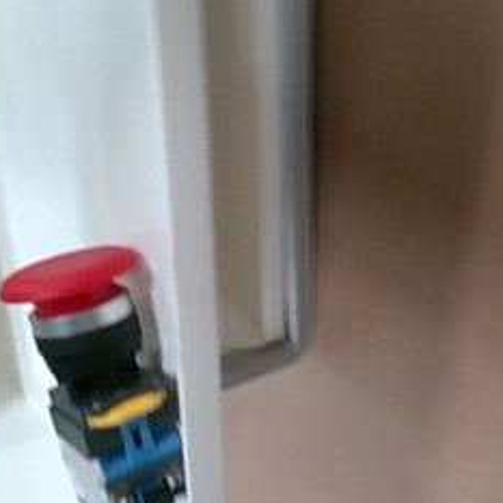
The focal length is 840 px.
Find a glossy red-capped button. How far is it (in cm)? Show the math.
Pixel: (65, 283)
Edges: (1, 299), (135, 268)
Apparent size = √((135 − 1)² + (299 − 268)²) = 138 px
True size ≈ 4.6 cm
Distance = focal length × true size ÷ apparent size = 840 × 4.6 ÷ 138 = 28.0 cm
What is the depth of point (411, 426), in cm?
40.9
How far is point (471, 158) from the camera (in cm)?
33.0
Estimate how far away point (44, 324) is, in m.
0.285
